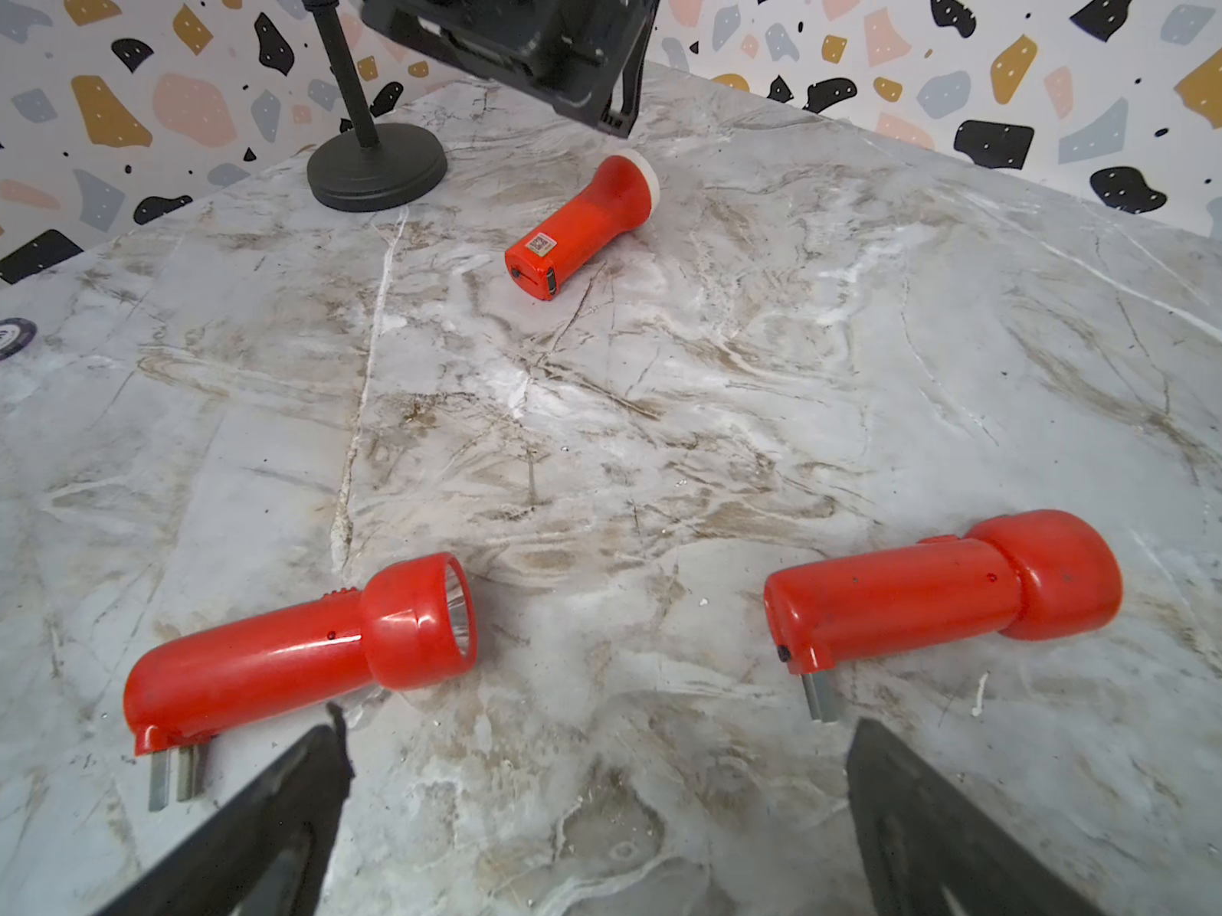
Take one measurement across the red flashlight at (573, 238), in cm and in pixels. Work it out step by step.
True size ≈ 11.9 cm
Edge pixels: (521, 287), (650, 166)
Apparent size = √((650 − 521)² + (287 − 166)²) = 177 px
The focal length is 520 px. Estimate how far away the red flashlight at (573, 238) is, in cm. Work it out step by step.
Distance from the camera = focal length × true size / apparent size = 520 × 11.9 / 177 = 35.0 cm
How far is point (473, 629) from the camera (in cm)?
21.9
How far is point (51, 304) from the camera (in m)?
0.366
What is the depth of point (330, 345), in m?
0.332
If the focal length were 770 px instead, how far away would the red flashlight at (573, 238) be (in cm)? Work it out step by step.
Distance from the camera = focal length × true size / apparent size = 770 × 11.9 / 177 = 51.8 cm
